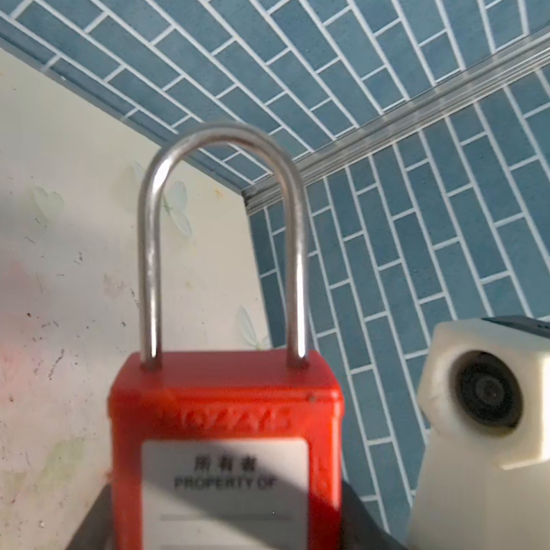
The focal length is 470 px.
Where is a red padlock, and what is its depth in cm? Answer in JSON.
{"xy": [224, 421], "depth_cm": 7.7}
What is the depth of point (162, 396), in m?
0.077
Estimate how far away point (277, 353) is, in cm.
9.3
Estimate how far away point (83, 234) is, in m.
0.481
